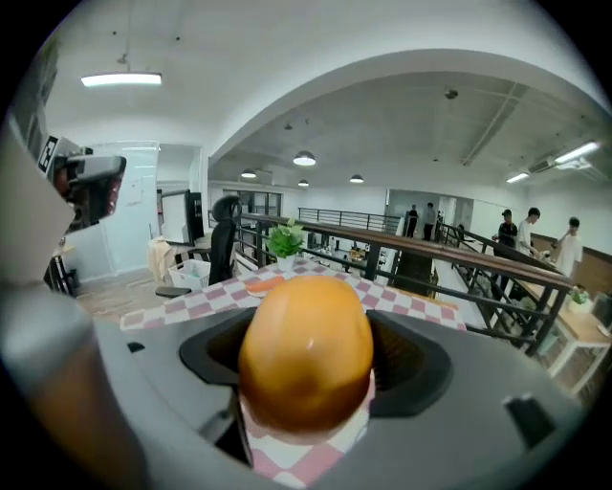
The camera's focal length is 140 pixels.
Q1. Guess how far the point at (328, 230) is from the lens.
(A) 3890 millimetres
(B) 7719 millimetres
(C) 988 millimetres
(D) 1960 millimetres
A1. (C)

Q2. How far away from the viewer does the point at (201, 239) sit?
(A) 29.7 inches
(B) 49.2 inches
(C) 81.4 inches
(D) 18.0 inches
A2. (B)

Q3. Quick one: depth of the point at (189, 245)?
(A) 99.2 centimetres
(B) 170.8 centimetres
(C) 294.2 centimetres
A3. (A)

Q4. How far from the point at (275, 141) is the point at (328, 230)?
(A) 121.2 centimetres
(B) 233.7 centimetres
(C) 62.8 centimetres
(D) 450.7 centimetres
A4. (D)

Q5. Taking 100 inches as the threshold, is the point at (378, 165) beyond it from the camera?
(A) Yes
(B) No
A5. (A)

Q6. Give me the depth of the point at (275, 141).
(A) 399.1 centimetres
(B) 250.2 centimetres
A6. (A)

